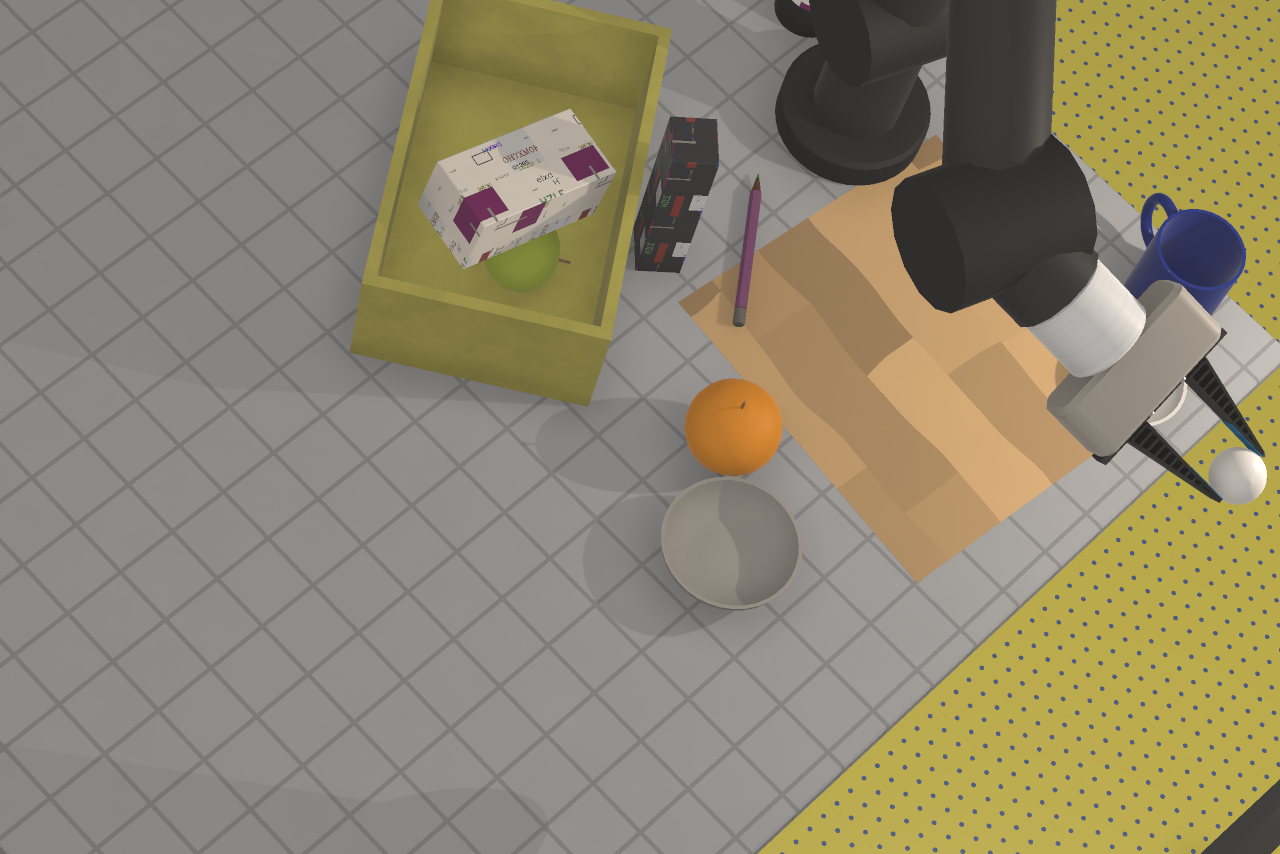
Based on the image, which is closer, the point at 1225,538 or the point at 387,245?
the point at 387,245

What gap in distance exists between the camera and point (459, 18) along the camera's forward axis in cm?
255.5

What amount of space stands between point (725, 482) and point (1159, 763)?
1084mm

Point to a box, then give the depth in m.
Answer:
(676, 194), 2.452 m

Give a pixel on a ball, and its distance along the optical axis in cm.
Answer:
[1237,475], 224.4 cm

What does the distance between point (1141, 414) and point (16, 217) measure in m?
0.932

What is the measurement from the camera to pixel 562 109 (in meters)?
2.620

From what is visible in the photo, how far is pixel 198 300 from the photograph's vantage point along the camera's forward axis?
2.488 metres

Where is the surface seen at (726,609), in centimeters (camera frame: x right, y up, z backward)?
(6.9, -14.5, -241.7)

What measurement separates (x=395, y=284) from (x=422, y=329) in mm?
60

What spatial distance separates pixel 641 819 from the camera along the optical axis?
2357 mm

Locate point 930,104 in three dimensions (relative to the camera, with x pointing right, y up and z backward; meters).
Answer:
(0.256, 0.284, -2.688)

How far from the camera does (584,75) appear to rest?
8.527ft

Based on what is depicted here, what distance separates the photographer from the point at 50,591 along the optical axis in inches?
92.86

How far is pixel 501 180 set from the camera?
2.423m

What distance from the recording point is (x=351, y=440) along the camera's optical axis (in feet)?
8.057

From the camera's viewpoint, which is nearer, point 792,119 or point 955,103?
point 955,103

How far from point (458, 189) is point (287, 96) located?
25.5 cm

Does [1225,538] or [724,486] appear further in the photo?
[1225,538]
